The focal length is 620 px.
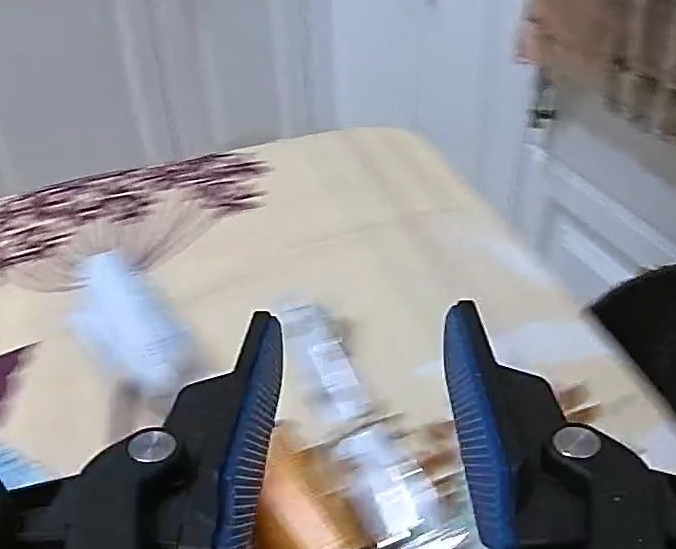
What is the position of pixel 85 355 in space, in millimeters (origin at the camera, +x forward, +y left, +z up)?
(238, 104, -36)

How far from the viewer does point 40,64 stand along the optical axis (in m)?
0.958

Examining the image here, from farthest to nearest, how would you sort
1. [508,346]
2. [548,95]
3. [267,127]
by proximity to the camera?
[267,127]
[548,95]
[508,346]

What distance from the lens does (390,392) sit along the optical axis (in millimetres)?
220

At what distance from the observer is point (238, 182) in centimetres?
32.5

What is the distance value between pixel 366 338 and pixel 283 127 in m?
1.098

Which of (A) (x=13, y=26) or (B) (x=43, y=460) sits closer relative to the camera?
(B) (x=43, y=460)

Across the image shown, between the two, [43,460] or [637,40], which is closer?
[43,460]

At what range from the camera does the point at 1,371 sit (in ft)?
0.758

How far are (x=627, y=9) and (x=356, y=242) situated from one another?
0.366 meters

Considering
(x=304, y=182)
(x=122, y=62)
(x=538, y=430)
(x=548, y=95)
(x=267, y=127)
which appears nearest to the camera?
(x=538, y=430)

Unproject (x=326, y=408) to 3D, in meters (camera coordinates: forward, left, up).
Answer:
(0.206, 0.004, -0.046)

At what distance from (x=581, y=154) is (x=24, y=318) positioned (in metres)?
0.620

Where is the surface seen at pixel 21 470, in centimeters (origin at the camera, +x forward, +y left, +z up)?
(17.8, 10.4, -6.8)

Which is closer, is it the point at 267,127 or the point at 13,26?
the point at 13,26

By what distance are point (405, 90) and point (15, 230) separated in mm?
802

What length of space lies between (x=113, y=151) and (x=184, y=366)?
3.443 ft

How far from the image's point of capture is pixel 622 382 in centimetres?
21.2

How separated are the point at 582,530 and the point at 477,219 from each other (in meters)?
0.235

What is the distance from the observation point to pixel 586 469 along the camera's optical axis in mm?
74

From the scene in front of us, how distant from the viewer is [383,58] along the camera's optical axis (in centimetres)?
101.7

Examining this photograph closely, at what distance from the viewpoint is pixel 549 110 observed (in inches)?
27.08

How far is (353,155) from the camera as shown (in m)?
0.342
